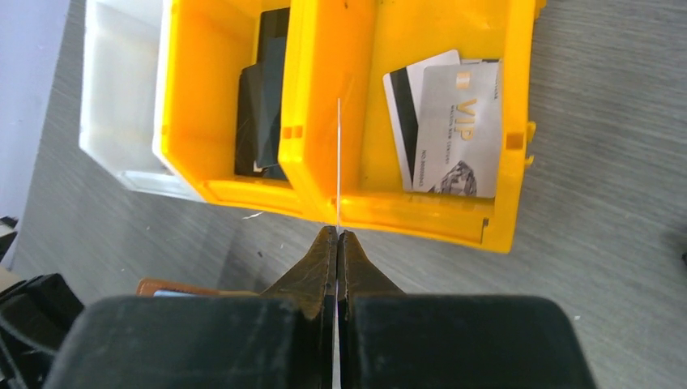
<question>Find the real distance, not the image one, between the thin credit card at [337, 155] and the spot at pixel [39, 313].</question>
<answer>Straight line: 9.6 in.</answer>
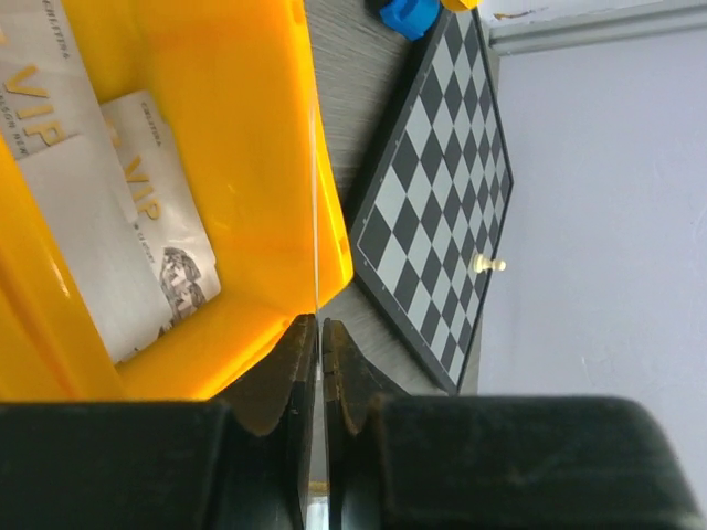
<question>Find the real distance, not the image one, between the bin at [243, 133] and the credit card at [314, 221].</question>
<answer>Straight line: 1.7 in.</answer>
